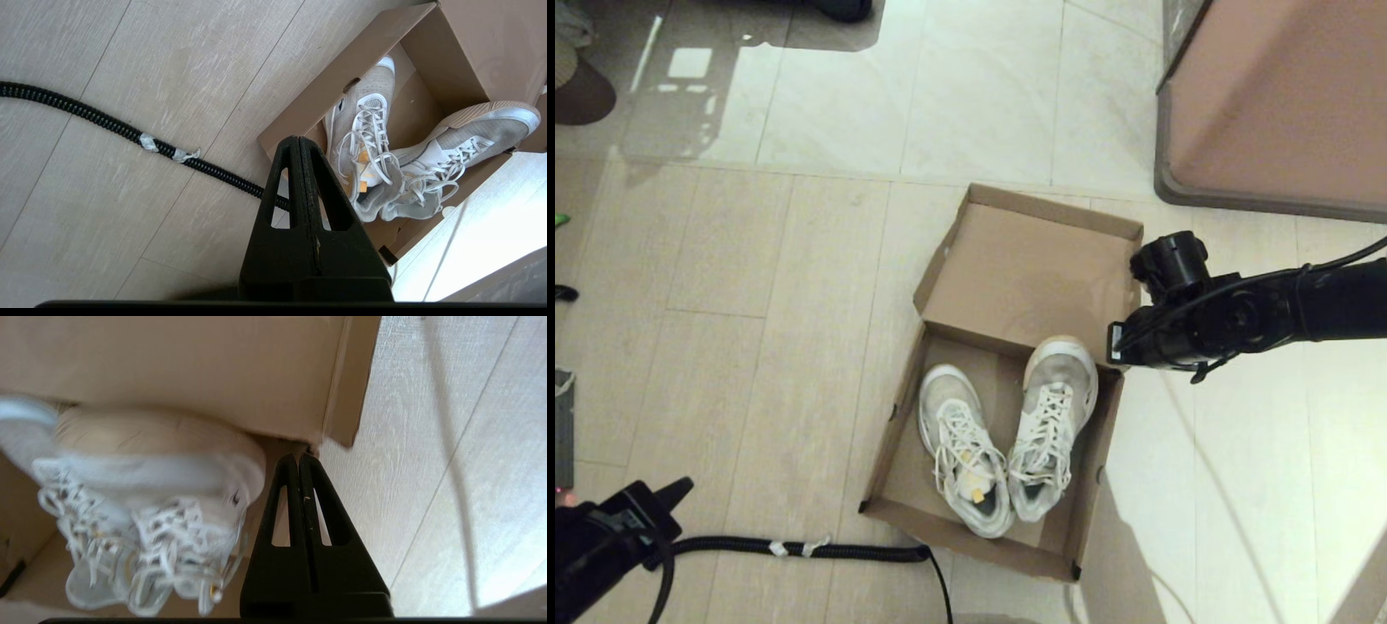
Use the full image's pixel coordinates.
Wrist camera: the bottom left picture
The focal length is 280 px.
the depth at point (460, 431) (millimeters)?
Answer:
~282 mm
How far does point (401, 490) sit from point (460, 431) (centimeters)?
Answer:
~9.5 cm
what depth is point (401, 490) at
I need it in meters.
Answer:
~0.340 m
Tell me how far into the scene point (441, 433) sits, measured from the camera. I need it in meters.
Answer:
~0.287 m
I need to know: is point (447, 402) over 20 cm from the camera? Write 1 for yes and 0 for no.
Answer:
1
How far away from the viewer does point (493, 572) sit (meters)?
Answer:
~0.434 m
